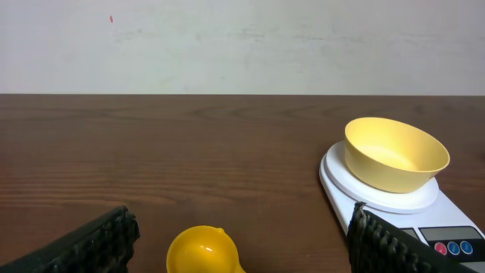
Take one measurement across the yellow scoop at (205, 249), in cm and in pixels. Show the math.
Physical size ≈ 6.1 cm
Opposite edges: (169, 249), (236, 249)
Size in pixels = 236 - 169 = 67 px
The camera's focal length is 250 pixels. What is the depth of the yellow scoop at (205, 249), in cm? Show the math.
Distance from the camera = focal length · physical size / size in pixels = 250 · 6.1 / 67 = 22.8 cm
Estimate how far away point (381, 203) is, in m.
0.281
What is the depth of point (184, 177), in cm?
35.3
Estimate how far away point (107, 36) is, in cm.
52.0
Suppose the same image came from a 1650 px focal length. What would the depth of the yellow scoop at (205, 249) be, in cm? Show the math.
Distance from the camera = focal length · physical size / size in pixels = 1650 · 6.1 / 67 = 150.2 cm
